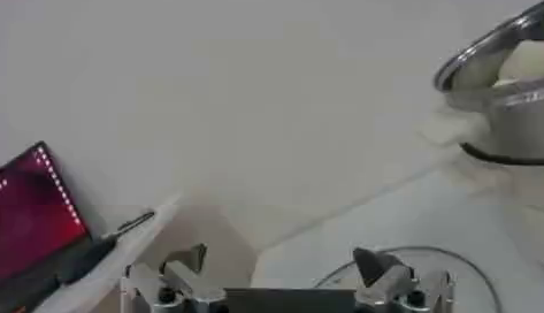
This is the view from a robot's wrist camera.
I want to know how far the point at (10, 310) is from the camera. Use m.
About 0.566 m

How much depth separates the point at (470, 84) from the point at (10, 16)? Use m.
About 0.283 m

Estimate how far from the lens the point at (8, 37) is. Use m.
About 0.751 m

